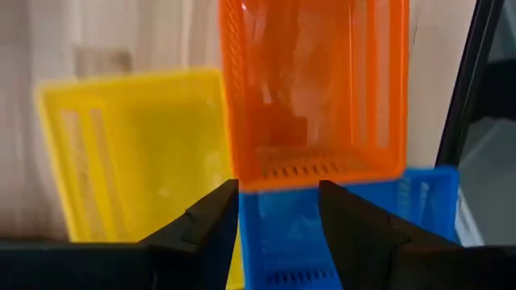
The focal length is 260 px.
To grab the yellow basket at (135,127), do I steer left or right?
left
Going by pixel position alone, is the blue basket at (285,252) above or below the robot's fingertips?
below
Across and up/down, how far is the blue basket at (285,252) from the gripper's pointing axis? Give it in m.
right: 0.014 m, down: 0.121 m
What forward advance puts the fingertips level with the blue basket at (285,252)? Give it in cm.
10.1 cm
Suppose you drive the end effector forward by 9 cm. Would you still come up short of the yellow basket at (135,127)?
yes
